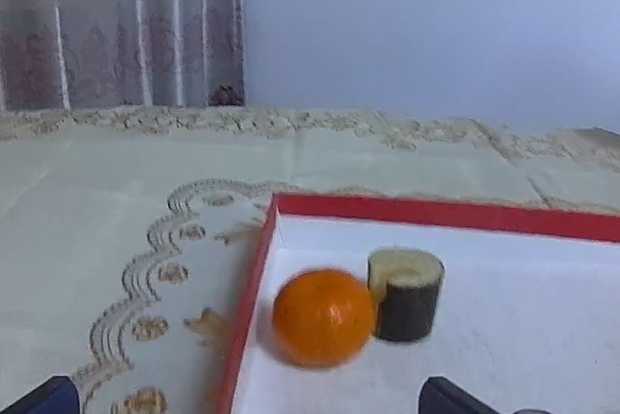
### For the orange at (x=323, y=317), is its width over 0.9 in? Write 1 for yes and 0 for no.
1

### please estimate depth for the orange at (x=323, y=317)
22.4 cm

